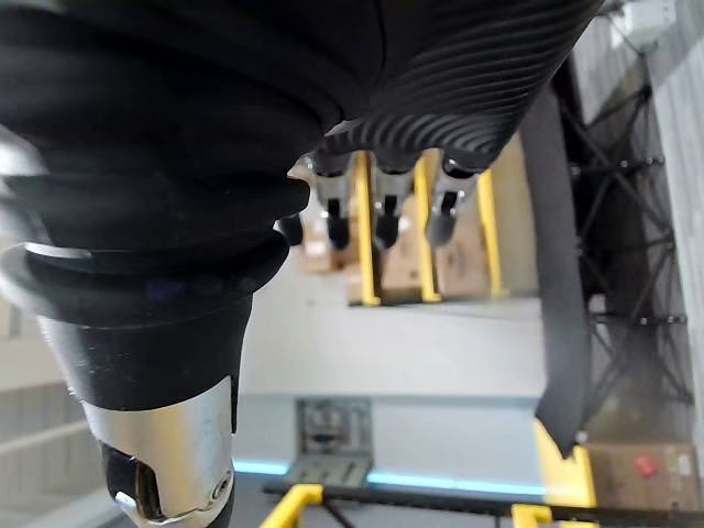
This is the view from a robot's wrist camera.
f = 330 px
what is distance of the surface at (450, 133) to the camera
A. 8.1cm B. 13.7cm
A
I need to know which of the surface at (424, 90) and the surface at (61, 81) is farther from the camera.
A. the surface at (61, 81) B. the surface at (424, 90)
B
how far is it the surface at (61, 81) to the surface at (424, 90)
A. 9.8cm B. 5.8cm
B
